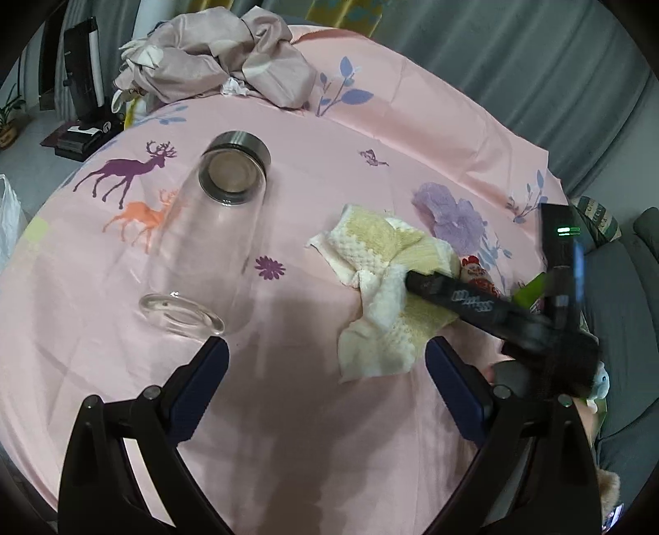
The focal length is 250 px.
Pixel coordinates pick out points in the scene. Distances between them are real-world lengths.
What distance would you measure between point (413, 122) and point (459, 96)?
0.157 m

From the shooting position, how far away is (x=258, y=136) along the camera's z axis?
30.1 cm

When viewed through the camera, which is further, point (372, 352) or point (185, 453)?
point (372, 352)

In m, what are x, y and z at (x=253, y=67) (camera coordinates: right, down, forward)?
(-0.140, -0.367, 0.335)

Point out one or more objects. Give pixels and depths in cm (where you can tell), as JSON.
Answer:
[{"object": "towel", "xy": [379, 296], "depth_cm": 18.0}, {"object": "crumpled beige cloth", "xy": [214, 62]}, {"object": "glass bottle", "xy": [214, 231]}]

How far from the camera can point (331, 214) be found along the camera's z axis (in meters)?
0.264

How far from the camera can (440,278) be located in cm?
14.4

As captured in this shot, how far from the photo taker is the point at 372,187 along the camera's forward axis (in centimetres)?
33.0

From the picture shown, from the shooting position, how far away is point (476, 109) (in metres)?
0.453

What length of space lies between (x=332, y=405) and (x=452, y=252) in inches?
7.22

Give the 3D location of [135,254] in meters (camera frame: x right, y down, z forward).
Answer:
(-0.150, -0.012, 0.152)

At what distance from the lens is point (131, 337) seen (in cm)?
12.1

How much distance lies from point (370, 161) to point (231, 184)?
0.810 feet

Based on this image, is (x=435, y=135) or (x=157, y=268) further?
(x=435, y=135)

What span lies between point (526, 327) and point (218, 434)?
17.9cm

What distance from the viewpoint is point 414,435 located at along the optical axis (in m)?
0.156

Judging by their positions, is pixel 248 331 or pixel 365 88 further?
pixel 365 88

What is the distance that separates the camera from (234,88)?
336 millimetres
